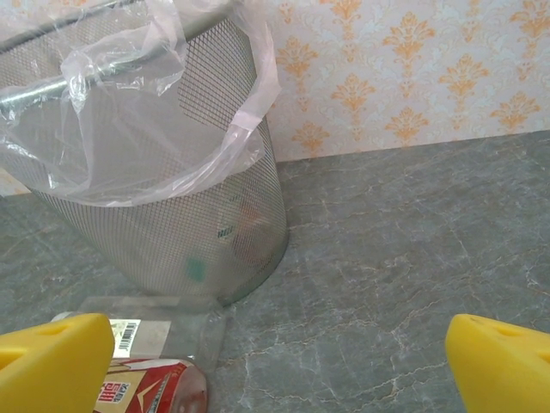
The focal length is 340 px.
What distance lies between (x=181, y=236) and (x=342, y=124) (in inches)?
12.34

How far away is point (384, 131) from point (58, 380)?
1.648ft

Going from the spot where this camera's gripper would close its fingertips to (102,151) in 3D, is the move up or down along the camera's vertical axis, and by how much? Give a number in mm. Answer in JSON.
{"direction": "up", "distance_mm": 66}

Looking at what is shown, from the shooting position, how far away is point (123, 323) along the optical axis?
33.5 centimetres

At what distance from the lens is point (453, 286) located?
0.337m

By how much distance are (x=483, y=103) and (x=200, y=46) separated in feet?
1.363

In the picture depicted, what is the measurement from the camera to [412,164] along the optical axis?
48.0 centimetres

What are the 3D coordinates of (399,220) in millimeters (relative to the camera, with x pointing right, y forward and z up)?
(149, 414, -21)

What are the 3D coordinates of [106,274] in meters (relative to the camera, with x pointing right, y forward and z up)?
(-0.239, 0.463, -0.099)

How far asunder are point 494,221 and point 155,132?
372 mm

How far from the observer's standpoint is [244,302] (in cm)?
38.1

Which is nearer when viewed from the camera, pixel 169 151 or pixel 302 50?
pixel 169 151

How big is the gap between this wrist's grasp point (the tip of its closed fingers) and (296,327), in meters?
0.268

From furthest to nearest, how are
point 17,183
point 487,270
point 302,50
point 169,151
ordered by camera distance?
1. point 17,183
2. point 302,50
3. point 487,270
4. point 169,151

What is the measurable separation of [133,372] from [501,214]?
41.5 centimetres

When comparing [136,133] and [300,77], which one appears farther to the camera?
[300,77]

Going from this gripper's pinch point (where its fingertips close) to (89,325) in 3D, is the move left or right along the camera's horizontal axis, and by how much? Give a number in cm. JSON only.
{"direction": "left", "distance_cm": 4.8}

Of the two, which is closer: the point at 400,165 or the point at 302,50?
the point at 302,50

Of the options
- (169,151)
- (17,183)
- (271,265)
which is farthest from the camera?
(17,183)

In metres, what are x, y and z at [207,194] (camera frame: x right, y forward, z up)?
(-0.061, 0.291, 0.008)

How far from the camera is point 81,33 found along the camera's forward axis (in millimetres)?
370

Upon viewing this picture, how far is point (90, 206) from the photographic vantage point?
26.0 centimetres

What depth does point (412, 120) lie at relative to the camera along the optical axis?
0.489 meters

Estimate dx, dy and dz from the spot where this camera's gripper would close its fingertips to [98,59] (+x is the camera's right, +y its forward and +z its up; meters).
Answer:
(-0.094, 0.080, 0.110)

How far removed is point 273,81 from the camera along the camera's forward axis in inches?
9.88

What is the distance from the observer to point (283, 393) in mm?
302
